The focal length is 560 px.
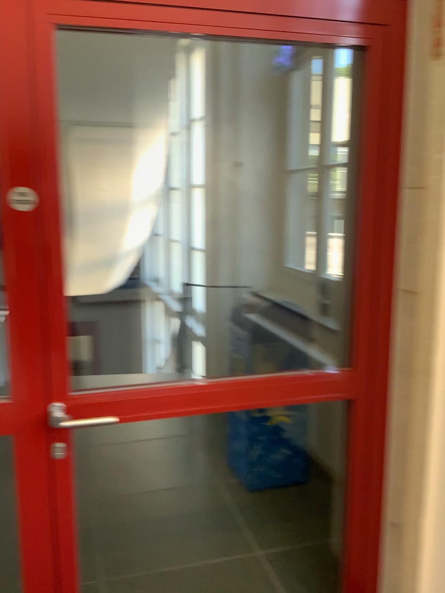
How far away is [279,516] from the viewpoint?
2891 mm

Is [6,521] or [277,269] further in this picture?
[277,269]

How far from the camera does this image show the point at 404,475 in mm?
1800

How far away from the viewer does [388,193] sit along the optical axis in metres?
1.66

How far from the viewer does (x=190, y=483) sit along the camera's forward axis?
3.20 metres

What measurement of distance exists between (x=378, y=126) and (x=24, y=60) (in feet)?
3.24

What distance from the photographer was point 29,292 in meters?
1.43

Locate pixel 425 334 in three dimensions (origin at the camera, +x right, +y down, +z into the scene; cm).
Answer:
(62, 12, 170)

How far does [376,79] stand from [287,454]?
224cm

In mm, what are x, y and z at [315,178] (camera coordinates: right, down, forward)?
(539, -681, 3195)

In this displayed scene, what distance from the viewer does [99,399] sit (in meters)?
1.57

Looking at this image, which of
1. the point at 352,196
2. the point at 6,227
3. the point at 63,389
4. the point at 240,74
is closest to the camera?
the point at 6,227

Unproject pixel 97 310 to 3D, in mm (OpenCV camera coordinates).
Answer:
(-1003, 117, 4436)

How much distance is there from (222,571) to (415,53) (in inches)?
85.6

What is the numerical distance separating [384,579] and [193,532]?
1119 mm

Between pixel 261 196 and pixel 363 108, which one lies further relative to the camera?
pixel 261 196

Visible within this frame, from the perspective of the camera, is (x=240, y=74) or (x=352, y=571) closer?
(x=352, y=571)

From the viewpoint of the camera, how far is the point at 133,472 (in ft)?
10.8

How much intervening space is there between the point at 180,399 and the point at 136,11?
1.05m

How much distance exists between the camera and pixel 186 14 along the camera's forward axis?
1414 mm

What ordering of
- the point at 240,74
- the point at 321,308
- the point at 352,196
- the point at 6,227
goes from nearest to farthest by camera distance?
the point at 6,227
the point at 352,196
the point at 321,308
the point at 240,74

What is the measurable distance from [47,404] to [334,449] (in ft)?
6.97

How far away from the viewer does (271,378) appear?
1659 millimetres
